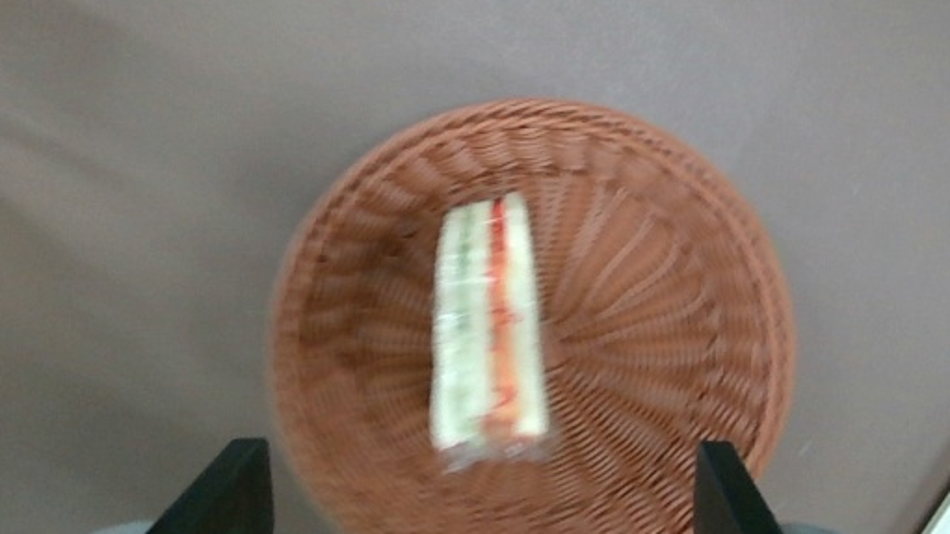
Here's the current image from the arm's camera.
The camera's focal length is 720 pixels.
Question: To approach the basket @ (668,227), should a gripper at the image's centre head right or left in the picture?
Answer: Right

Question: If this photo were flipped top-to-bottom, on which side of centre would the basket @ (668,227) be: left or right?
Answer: Right

